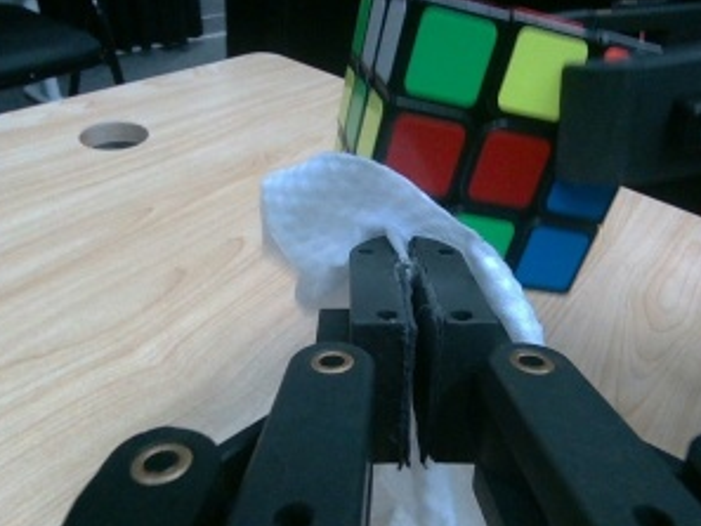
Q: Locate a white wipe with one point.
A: (x=350, y=204)
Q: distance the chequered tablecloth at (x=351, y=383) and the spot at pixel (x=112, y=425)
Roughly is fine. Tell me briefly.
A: I can't spot any chequered tablecloth.
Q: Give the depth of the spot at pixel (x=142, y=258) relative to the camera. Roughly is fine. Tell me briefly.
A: Looking through the camera, the spot at pixel (x=142, y=258) is about 29 cm away.
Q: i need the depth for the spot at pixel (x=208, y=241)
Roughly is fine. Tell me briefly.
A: The distance from the camera to the spot at pixel (x=208, y=241) is 31 cm.
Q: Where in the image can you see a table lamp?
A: I'd need a view that shows the table lamp, and this one doesn't.
